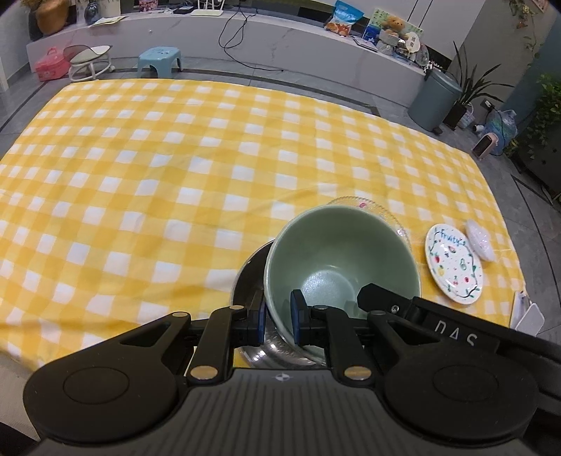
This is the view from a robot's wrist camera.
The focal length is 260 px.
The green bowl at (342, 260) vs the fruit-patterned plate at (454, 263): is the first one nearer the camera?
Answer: yep
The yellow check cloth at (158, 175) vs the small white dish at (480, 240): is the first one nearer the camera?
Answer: yep
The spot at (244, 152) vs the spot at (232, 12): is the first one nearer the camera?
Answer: yep
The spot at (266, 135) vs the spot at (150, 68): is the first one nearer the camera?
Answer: yep
